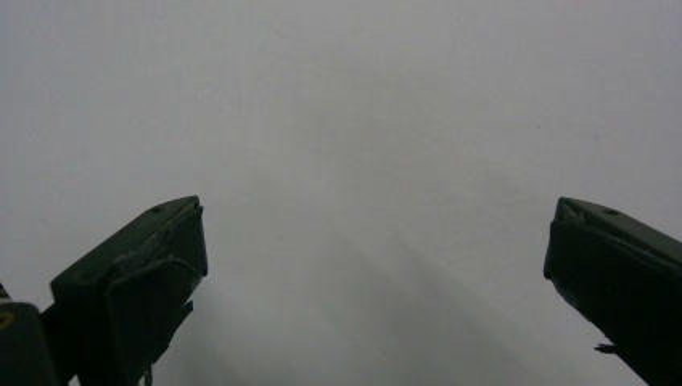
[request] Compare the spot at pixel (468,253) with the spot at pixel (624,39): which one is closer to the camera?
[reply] spot at pixel (468,253)
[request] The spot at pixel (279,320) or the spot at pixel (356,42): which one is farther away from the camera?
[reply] spot at pixel (356,42)
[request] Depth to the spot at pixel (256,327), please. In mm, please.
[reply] 134
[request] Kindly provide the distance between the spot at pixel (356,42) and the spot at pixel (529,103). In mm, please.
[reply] 93
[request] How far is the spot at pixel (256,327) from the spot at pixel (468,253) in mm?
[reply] 89
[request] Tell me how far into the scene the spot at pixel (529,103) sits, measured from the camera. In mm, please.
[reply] 169
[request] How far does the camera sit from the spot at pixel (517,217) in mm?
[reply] 148
